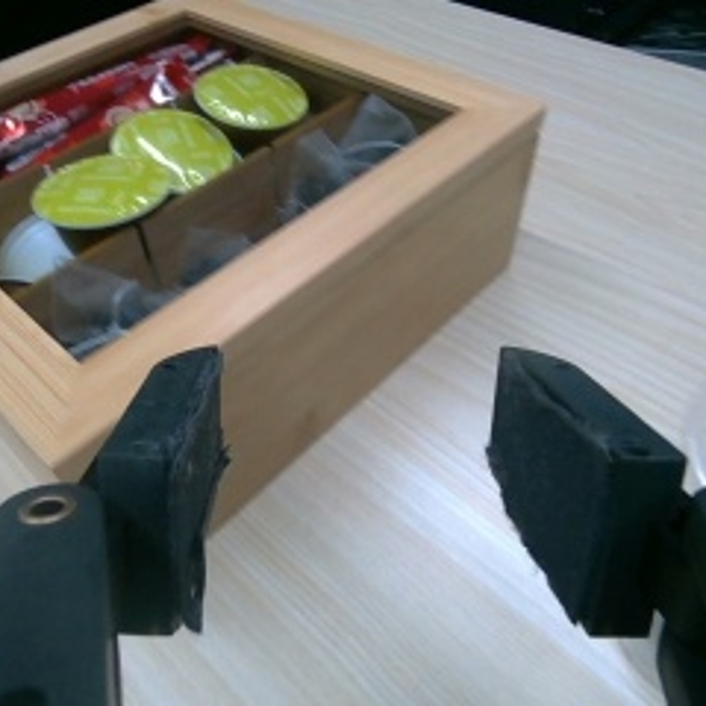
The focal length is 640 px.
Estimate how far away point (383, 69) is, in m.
0.288
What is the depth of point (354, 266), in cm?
21.2
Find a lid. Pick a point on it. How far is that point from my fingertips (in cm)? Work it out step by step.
Where the fingertips would meet: pixel (352, 389), depth ≈ 11.2 cm
Lid: pixel (248, 95), depth ≈ 30.1 cm
Ahead = object depth − fingertip depth = 30.1 − 11.2 = 18.9 cm
Right of the fingertips ≈ -3.4 cm
Down from the fingertips ≈ -12.8 cm
Straight-line distance = √(ahead² + right² + down²) = √(18.9² + (-3.4)² + (-12.8)²) = 23.1 cm
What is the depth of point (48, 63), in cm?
31.3
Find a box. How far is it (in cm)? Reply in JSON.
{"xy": [357, 272], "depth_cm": 21.5}
